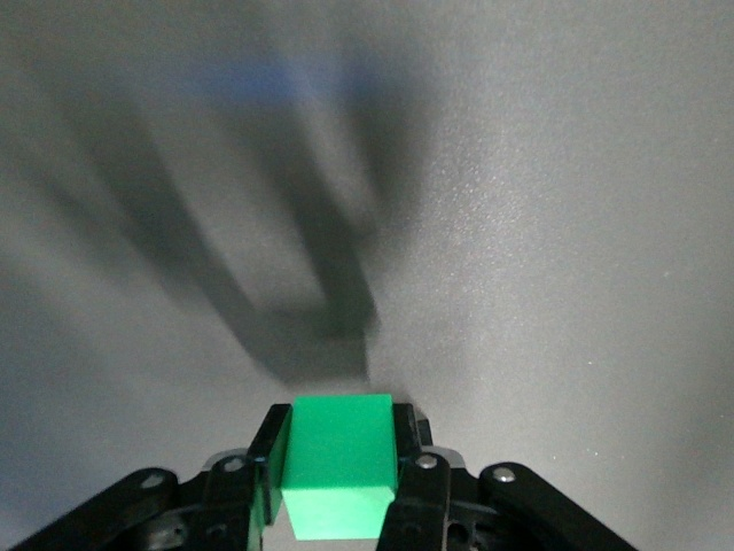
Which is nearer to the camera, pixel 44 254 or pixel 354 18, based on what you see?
pixel 354 18

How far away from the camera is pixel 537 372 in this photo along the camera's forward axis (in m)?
0.191

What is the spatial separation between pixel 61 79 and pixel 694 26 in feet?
0.510

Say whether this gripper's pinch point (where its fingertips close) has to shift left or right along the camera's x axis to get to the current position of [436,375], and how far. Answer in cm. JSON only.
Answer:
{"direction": "right", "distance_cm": 3.8}

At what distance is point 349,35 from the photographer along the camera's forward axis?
0.105 m

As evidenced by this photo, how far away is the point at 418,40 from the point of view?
0.351 feet

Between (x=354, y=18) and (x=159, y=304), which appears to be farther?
(x=159, y=304)

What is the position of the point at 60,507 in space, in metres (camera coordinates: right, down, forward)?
(-0.170, 0.124, 0.241)

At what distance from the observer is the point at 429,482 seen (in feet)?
0.350

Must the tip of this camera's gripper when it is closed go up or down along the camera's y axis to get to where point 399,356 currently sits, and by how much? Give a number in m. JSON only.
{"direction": "up", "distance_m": 0.032}

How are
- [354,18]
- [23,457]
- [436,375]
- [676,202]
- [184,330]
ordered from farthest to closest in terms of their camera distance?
[23,457] > [436,375] > [184,330] > [676,202] > [354,18]

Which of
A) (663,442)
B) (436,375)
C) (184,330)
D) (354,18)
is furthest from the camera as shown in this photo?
(663,442)

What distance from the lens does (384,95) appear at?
0.115 m

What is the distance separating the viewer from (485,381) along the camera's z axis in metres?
0.192

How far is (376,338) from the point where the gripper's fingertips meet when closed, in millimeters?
43

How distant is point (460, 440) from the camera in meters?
0.221

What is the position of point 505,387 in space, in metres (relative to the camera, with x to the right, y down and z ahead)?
(0.059, 0.047, 0.196)

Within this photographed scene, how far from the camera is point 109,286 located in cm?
14.9

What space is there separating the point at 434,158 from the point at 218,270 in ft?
0.256

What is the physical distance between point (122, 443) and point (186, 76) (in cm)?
17.6

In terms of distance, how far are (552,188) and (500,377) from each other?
9.0 centimetres

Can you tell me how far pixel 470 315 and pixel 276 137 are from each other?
94mm

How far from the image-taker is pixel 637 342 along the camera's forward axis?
0.182 m

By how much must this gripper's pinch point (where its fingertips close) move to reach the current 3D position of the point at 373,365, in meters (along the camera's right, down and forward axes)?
(0.011, -0.028, 0.017)

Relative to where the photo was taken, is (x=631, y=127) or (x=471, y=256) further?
(x=471, y=256)

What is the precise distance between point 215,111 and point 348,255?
58 mm

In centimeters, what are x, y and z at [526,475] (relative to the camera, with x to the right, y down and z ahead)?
(3.8, 4.8, 10.8)
